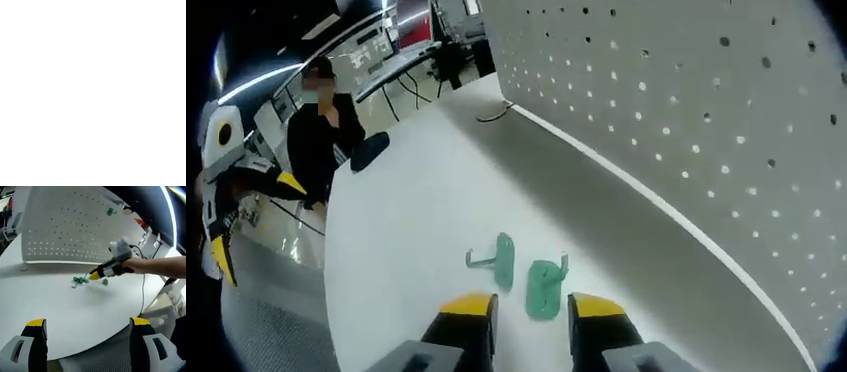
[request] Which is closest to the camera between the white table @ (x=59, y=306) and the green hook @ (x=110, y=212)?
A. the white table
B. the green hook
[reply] A
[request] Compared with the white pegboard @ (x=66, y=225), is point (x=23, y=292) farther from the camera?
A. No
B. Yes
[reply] A
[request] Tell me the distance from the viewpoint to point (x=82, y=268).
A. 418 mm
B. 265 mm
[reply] A
